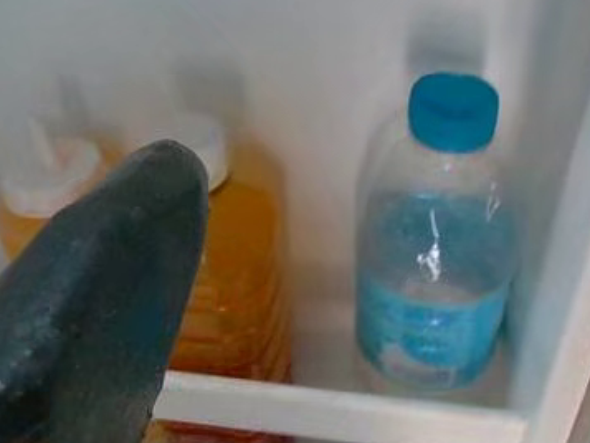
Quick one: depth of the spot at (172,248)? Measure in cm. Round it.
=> ~9 cm
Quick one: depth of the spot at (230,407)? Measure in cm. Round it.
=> ~27 cm
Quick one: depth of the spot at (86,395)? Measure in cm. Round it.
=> ~7 cm
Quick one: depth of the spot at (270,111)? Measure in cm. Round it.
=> ~28 cm
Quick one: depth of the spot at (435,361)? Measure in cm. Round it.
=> ~26 cm
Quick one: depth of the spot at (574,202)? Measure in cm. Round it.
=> ~18 cm
